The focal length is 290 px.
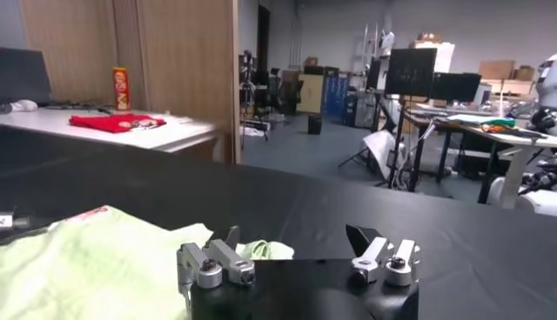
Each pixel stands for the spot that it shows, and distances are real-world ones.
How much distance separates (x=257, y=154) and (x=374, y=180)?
1.532 metres

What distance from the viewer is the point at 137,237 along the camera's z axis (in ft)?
1.169

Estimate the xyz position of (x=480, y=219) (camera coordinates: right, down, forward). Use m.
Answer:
(0.337, 0.092, 0.476)

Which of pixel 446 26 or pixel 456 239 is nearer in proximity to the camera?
pixel 456 239

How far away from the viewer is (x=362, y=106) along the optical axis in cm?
609.9

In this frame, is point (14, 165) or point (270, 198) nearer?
point (270, 198)

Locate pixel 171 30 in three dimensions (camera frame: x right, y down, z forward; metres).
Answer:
(-0.553, -0.687, 1.452)

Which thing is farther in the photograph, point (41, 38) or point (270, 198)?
point (41, 38)

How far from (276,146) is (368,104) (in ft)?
9.145

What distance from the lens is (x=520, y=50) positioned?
19.129ft

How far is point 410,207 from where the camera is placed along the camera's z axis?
50.6 centimetres

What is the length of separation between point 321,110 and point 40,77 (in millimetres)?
6751

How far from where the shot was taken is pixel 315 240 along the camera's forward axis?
1.294 ft

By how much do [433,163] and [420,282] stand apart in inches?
143.43

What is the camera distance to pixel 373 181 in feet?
9.948

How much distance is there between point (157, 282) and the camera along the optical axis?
287 mm

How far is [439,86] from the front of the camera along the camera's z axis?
11.466 ft
